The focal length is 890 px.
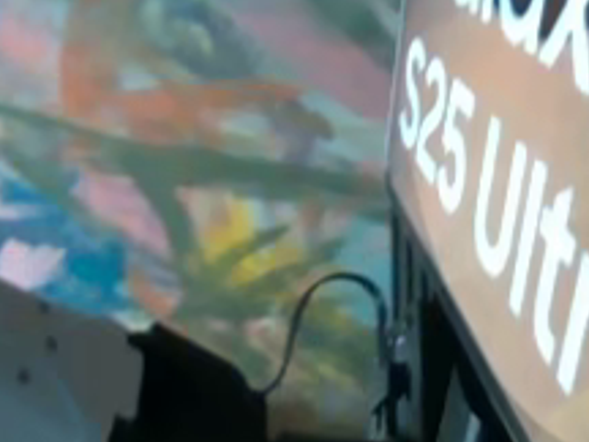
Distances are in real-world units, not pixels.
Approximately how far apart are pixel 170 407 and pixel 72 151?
0.831 m

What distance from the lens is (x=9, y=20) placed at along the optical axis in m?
0.970

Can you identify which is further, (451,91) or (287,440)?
(287,440)

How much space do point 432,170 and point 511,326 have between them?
0.025m

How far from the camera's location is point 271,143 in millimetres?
1091

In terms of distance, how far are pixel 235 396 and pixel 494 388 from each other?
30.9cm

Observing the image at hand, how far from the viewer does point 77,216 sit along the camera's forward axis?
4.083 feet

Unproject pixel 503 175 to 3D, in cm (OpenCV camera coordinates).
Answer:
(1.7, -0.4, 6.9)

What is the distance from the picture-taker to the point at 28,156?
1149 millimetres

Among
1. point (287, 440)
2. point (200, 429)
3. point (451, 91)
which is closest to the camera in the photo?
point (451, 91)

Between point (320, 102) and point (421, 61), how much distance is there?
938 millimetres

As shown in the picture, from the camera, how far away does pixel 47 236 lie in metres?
1.285

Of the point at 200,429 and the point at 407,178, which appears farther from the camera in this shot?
the point at 200,429

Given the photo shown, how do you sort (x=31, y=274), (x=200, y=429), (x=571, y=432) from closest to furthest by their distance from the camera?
(x=571, y=432)
(x=200, y=429)
(x=31, y=274)

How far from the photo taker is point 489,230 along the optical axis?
7.2 centimetres

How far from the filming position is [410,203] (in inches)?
3.80

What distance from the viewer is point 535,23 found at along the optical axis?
0.064 meters

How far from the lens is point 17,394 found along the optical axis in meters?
0.320

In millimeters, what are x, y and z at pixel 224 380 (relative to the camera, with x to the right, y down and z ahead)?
(-26, 65, 374)

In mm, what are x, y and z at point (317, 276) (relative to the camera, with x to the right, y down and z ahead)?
(40, 82, 1321)

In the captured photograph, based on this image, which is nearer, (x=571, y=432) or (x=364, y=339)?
(x=571, y=432)

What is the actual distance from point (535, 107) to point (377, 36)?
0.896 meters

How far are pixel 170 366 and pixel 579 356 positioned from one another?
0.318m
